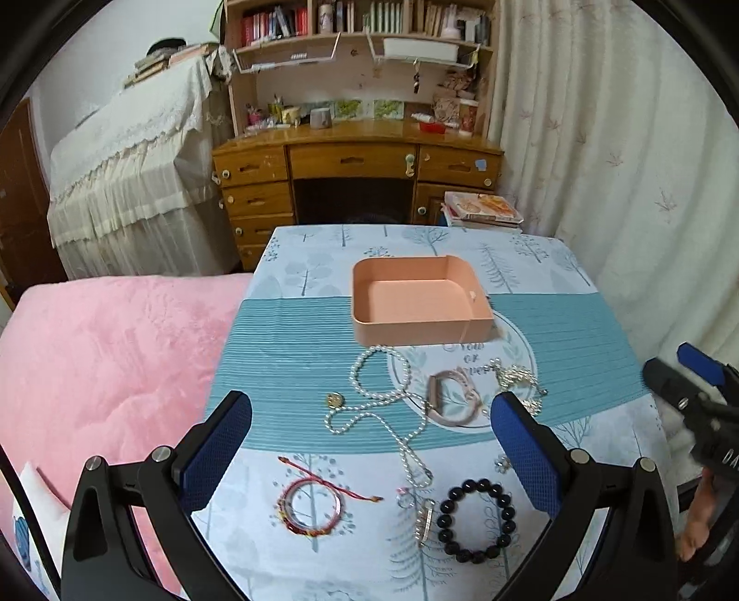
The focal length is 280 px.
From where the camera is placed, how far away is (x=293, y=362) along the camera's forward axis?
34.8 cm

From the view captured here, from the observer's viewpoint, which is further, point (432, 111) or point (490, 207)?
point (432, 111)

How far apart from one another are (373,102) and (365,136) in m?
0.54

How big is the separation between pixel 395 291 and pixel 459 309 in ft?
0.33

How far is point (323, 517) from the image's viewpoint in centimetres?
22.4

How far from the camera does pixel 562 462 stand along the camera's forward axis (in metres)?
0.06

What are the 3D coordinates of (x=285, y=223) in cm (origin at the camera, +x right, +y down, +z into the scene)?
(-36.4, -39.9, 118.5)

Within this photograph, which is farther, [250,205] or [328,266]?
[250,205]

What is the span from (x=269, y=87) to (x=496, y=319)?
157.7 cm

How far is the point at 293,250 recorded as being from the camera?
0.51 metres

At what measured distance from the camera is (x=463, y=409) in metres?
0.30

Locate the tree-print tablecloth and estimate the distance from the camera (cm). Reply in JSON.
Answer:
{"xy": [578, 319], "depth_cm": 39.1}

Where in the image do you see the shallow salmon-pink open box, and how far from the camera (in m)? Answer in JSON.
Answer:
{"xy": [418, 301], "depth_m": 0.418}

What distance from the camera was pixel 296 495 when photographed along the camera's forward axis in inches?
9.36

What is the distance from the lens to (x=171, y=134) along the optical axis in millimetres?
814

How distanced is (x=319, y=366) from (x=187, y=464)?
0.28 m

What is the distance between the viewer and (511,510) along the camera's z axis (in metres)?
0.21

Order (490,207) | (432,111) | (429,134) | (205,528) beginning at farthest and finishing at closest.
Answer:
1. (432,111)
2. (429,134)
3. (490,207)
4. (205,528)

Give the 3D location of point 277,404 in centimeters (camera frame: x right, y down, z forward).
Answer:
(-10.5, 10.6, 30.9)
